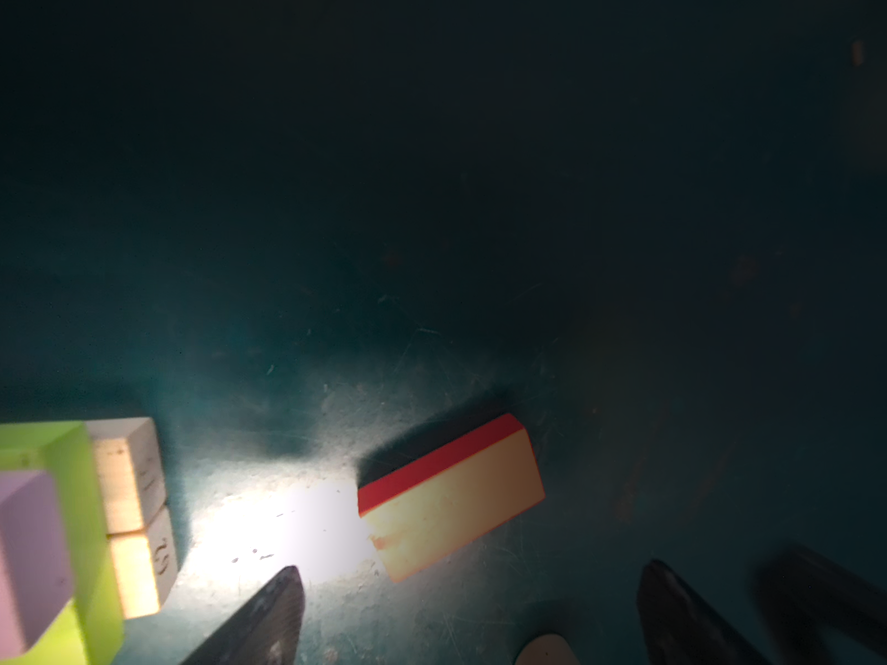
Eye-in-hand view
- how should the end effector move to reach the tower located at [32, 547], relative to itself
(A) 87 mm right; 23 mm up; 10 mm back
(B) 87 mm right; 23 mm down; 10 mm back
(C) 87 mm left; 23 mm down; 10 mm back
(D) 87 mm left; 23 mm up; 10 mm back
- D
